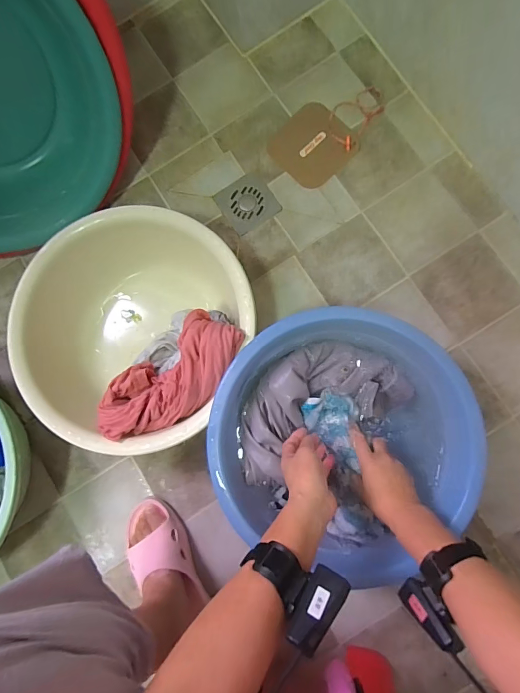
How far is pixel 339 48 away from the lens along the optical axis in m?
0.753

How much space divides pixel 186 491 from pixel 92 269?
42.3cm

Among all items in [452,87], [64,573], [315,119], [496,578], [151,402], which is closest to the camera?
[496,578]

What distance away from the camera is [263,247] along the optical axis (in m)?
0.731

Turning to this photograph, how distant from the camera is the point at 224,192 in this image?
75.2 centimetres

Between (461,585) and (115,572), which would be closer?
(461,585)

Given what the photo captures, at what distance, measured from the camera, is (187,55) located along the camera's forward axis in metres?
0.789

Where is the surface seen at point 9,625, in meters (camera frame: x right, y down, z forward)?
(-0.187, 0.208, 0.285)

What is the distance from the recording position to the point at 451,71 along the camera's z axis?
63.3 centimetres

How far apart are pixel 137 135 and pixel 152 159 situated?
6.5 centimetres

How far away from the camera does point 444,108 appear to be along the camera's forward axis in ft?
2.246

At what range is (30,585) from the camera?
36.4 cm

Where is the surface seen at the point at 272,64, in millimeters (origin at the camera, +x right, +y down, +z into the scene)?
(25, -561, 762)

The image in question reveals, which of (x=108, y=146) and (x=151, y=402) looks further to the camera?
(x=108, y=146)

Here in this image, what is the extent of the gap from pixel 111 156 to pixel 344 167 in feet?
1.424

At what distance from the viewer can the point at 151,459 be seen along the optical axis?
27.43 inches

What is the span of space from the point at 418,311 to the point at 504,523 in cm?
37.7

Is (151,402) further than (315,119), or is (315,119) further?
(315,119)

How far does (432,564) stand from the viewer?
410mm

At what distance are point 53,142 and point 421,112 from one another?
2.380ft

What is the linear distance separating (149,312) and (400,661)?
0.734 meters

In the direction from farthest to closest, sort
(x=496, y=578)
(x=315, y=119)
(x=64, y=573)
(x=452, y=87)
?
(x=315, y=119), (x=452, y=87), (x=64, y=573), (x=496, y=578)

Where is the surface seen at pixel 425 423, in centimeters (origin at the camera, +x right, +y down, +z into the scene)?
(24.9, 11.6, 57.6)
